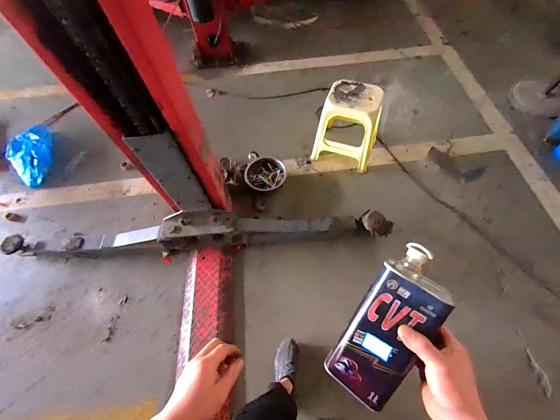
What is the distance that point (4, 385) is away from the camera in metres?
1.31

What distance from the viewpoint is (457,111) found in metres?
1.81

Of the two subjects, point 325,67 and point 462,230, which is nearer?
point 462,230

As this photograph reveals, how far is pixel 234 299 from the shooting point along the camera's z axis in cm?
136.3

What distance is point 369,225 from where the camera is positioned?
1.43 meters

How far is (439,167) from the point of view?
1.79 meters

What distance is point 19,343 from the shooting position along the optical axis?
1.37m

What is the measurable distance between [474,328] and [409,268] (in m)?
1.48

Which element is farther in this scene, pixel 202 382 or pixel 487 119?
pixel 487 119

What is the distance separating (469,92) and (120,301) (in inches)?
116.89

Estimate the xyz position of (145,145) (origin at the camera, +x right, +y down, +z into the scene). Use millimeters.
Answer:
(-507, -242, 965)

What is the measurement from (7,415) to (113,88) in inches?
68.03

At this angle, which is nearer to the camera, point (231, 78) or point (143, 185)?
point (143, 185)

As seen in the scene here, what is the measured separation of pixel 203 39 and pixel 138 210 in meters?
1.53

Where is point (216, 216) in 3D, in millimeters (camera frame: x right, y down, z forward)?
(-328, 32, 1332)

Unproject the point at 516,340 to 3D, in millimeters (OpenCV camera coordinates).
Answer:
(1165, 642, 1266)

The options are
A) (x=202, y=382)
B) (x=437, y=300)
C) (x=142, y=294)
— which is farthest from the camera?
(x=142, y=294)

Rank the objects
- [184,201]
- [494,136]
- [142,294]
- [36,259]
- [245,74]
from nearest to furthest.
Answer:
[184,201], [142,294], [36,259], [494,136], [245,74]

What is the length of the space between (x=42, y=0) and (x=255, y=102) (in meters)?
1.92

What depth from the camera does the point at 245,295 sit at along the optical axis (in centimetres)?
139.6

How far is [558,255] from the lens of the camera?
1.51 m

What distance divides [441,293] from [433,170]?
1707 millimetres

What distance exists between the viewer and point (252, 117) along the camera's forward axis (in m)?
2.44
